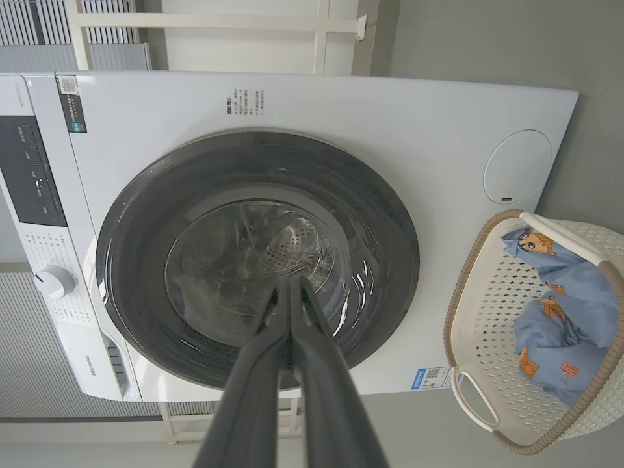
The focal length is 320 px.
- Looking at this photo, is the spot at pixel (544, 64) or the spot at pixel (622, 37) farther from where the picture was taken? Reply in plain English.
- the spot at pixel (544, 64)
- Looking at this photo, is the spot at pixel (565, 52) or the spot at pixel (208, 188) farther from where the picture was taken? Reply in plain English.
- the spot at pixel (565, 52)
- Looking at this photo, is the spot at pixel (614, 286) or the spot at pixel (361, 142) farther from where the picture was taken? Reply in plain English.
- the spot at pixel (361, 142)
- What's the depth of the spot at pixel (119, 233) in this frame? Reply in plain English.
- It's roughly 380 millimetres from the lens.
- Between the spot at pixel (119, 233) and the spot at pixel (622, 37), what's the distance? Reply in plain English.
- I'd say 662 millimetres.
- Not the pixel distance, the real one: how far is the spot at pixel (614, 286) from the spot at pixel (361, 142)? Reply in plain English.
- ~288 millimetres
- How distant is the spot at pixel (544, 64) from the spot at pixel (565, 52)? Reply in plain English.
- roughly 36 millimetres
